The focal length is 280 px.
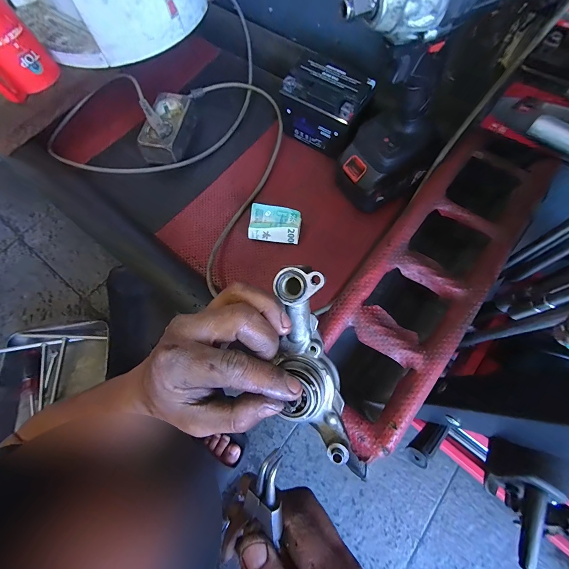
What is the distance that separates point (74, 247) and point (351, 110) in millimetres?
776

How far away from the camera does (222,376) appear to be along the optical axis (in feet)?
0.547

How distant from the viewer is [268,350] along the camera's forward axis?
18.2cm

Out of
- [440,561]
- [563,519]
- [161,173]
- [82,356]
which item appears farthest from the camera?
[82,356]

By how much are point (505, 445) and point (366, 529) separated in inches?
16.48

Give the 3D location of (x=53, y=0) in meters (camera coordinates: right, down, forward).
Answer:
(-0.346, -0.425, 0.421)

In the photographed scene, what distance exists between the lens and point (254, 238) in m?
0.368

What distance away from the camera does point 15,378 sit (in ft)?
2.045

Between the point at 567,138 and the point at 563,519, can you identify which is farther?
the point at 563,519

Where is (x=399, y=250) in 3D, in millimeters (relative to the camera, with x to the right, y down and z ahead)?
(110, -32, 269)

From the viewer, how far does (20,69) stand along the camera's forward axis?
36.9 centimetres

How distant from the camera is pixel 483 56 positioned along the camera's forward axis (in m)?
0.338

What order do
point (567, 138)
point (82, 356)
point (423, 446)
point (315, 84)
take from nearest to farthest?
point (567, 138) → point (315, 84) → point (423, 446) → point (82, 356)

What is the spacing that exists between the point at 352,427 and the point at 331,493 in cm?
45.1

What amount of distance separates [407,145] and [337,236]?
13.0 cm

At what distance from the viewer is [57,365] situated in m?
0.652

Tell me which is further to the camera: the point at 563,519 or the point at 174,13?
the point at 174,13

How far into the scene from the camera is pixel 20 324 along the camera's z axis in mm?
698

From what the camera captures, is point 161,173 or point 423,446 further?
point 423,446

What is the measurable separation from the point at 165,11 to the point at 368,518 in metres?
0.897

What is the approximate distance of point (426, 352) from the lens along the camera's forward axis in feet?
0.778

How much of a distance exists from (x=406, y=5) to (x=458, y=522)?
0.762m

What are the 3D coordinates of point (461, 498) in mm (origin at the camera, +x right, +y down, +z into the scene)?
(341, 413, 542)
